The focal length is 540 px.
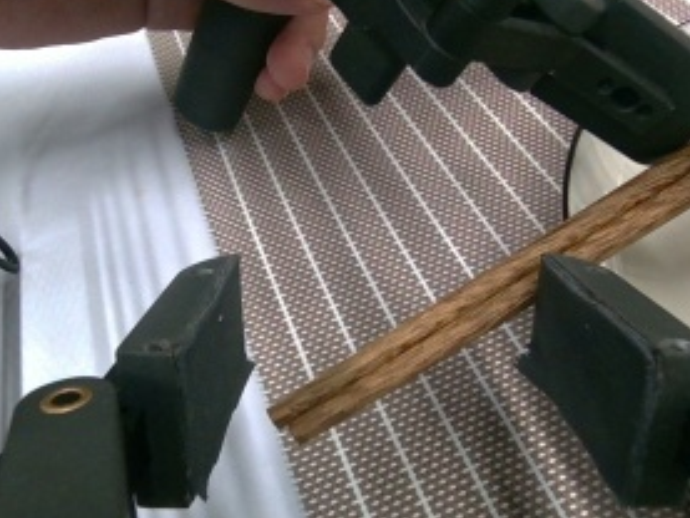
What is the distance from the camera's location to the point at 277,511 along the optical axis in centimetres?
12.2

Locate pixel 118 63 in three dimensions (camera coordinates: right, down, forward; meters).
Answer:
(-0.099, -0.085, 0.235)

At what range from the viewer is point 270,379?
0.140 meters

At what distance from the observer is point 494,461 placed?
4.77 inches

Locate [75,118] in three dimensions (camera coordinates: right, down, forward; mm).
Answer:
(-108, -57, 216)

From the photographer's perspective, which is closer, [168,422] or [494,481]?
[168,422]

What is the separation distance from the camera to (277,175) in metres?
0.182

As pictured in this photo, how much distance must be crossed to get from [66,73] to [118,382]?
0.215 m

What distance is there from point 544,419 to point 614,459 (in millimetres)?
52

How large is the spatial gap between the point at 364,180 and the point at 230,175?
47 millimetres

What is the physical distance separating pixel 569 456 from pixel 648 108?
76mm

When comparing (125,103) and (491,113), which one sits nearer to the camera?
(491,113)

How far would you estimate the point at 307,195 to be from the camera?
0.573 feet

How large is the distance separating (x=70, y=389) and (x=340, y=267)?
96 millimetres

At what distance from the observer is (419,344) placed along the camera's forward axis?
8.9 cm

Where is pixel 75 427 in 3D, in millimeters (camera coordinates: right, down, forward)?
(-31, 19, 62)

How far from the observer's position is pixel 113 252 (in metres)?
0.173

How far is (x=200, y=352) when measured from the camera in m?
0.075

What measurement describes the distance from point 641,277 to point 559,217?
0.031 meters

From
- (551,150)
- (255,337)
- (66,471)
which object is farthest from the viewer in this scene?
(551,150)

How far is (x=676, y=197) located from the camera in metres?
0.110

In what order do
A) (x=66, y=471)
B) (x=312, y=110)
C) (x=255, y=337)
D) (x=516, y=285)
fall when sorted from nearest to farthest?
(x=66, y=471) → (x=516, y=285) → (x=255, y=337) → (x=312, y=110)

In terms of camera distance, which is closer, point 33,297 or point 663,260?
point 663,260
